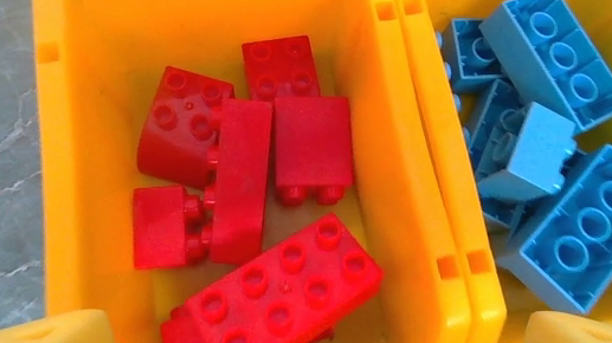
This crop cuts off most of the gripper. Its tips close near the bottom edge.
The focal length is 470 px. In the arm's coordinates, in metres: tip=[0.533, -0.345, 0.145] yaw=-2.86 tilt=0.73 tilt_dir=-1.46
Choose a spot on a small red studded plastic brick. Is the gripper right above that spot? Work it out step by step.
Small red studded plastic brick: at (263, 310)
Where the gripper would land: (290, 314)
Offset right in the image ≈ -0.009 m
Offset up in the image ≈ 0.002 m
Image right, in the arm's axes = (cos(yaw), sin(yaw)) = (cos(-2.86), sin(-2.86)) = (-0.961, -0.278)
Image up, in the arm's axes = (-sin(yaw), cos(yaw)) = (0.278, -0.961)
Move = offset right · image right + offset up · image up = -0.009 · (-0.961, -0.278) + 0.002 · (0.278, -0.961) = (0.009, 0.001) m
New position = tip + move = (0.533, -0.345) + (0.009, 0.001) = (0.542, -0.344) m
Length of the move = √(0.009² + 0.001²) = 0.009 m
Lined up (within 0.02 m)? 0.009 < 0.02, so yes
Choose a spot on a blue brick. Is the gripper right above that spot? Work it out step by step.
Blue brick: at (547, 56)
Where the gripper would land: (290, 314)
Offset right in the image ≈ 0.109 m
Offset up in the image ≈ 0.102 m
Image right, in the arm's axes = (cos(yaw), sin(yaw)) = (cos(-2.86), sin(-2.86)) = (-0.961, -0.278)
Image up, in the arm's axes = (-sin(yaw), cos(yaw)) = (0.278, -0.961)
Move = offset right · image right + offset up · image up = 0.109 · (-0.961, -0.278) + 0.102 · (0.278, -0.961) = (-0.076, -0.128) m
New position = tip + move = (0.533, -0.345) + (-0.076, -0.128) = (0.457, -0.473) m
Length of the move = √((-0.076)² + (-0.128)²) = 0.149 m
Lined up (within 0.02 m)? 0.149 ≥ 0.02, so no
